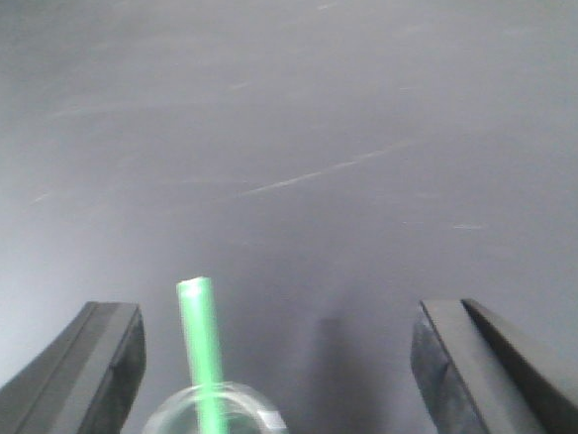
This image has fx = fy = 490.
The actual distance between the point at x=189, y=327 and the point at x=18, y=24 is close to 274 mm.
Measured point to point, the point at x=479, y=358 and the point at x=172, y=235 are 200 mm apart.
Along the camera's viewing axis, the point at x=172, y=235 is 267 mm out.
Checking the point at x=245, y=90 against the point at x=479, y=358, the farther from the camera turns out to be the point at x=245, y=90.
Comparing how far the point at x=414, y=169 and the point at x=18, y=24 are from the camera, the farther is the point at x=18, y=24.
